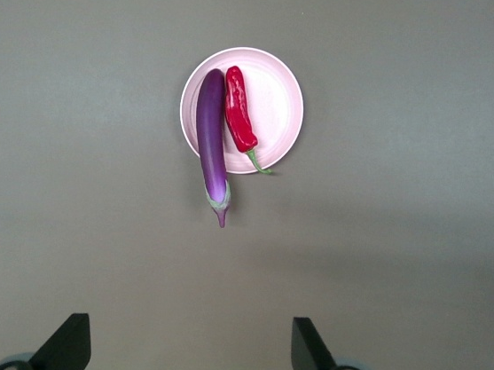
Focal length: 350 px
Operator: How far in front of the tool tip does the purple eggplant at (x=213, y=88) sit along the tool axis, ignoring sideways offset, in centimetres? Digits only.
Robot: 38.4
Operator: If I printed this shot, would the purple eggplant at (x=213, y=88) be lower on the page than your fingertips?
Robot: no
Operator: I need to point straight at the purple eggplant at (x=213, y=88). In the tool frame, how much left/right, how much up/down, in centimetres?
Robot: right: 1.0; up: 21.2
